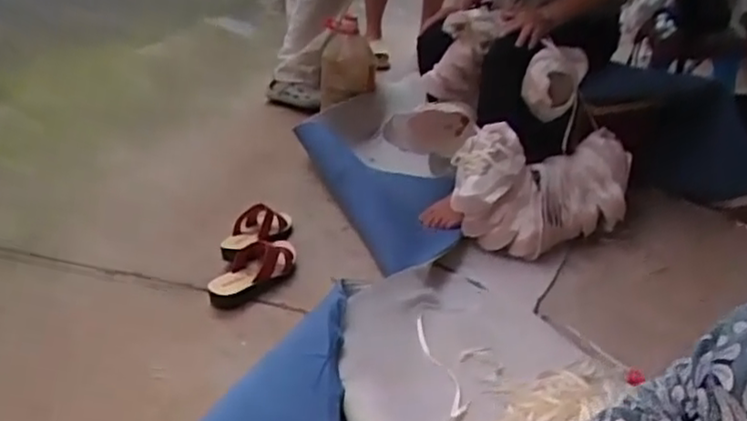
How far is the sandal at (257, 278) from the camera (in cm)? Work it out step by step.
Edge pixels: (209, 296), (293, 246)
True span ≈ 19.3 cm
Apparent span = √((293 − 209)² + (296 − 246)²) = 98 px
Focal length ≈ 700 px
Distance = focal length × true span / apparent span = 700 × 19.3 / 98 = 137.9 cm
